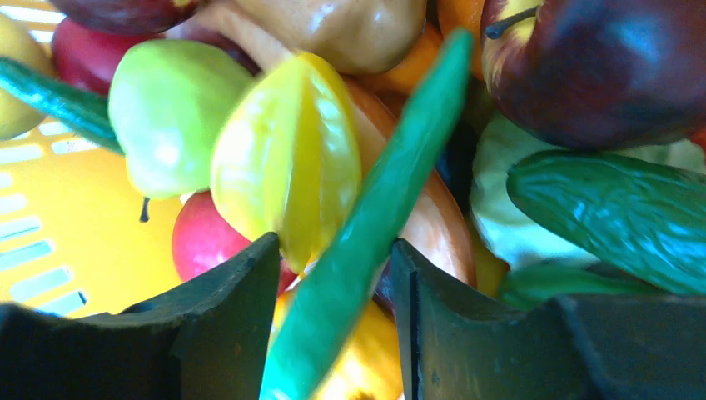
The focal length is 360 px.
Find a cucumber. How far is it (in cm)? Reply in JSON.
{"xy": [621, 203], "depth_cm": 10.5}
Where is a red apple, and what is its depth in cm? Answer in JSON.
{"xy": [594, 67], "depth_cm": 8.9}
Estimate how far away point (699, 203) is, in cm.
9.7
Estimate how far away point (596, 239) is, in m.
0.110
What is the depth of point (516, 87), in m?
0.106
